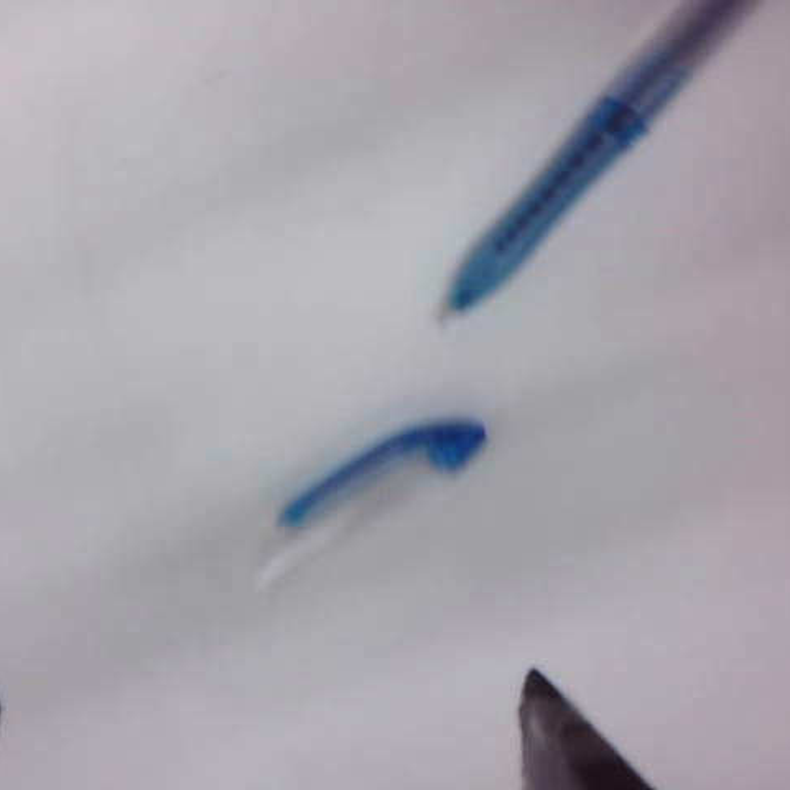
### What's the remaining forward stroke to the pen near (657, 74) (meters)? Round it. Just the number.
0.09

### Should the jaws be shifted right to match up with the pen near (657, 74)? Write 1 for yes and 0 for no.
1

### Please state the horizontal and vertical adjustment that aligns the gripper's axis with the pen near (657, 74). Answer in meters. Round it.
right: 0.07, then up: 0.06

